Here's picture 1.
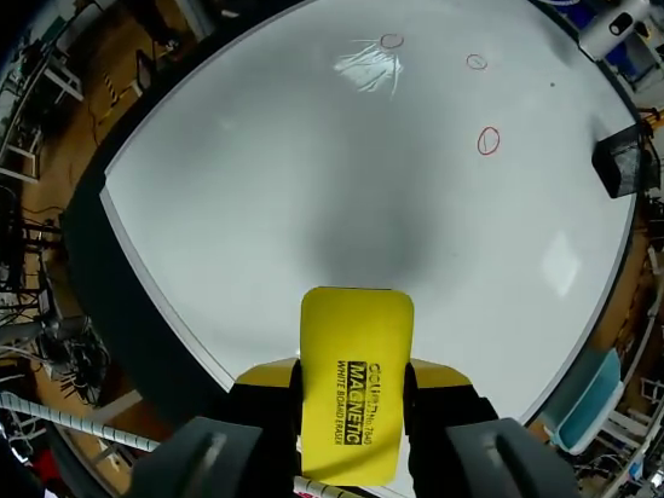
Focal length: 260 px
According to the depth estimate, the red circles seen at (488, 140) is 205 mm from the camera.
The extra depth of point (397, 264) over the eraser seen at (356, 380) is 113 mm.
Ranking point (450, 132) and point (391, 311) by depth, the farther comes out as point (450, 132).
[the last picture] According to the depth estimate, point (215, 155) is 217 mm from the camera.
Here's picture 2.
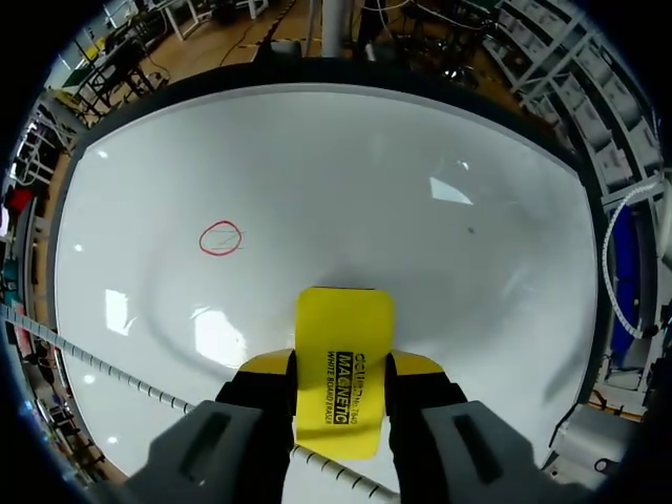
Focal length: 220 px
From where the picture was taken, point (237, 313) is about 135 mm away.
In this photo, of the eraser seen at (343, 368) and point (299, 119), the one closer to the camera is the eraser seen at (343, 368).
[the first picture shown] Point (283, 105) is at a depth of 217 mm.
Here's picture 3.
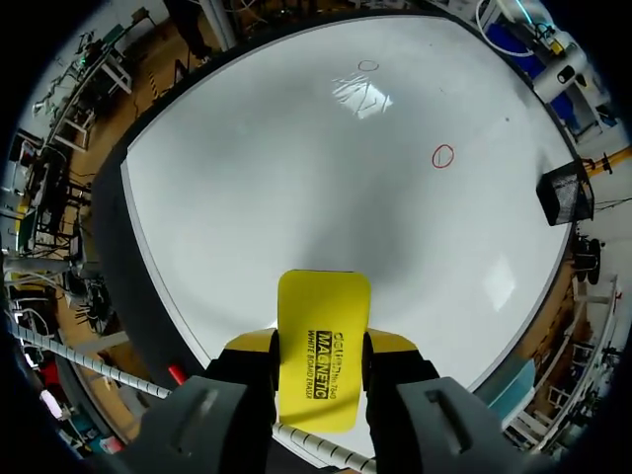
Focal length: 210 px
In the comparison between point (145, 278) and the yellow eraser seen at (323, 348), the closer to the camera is the yellow eraser seen at (323, 348).
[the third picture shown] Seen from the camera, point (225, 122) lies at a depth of 200 mm.
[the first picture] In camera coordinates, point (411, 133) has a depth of 209 mm.
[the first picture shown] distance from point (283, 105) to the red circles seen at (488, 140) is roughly 206 mm
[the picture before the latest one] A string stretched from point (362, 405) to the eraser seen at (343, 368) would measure 22 mm.
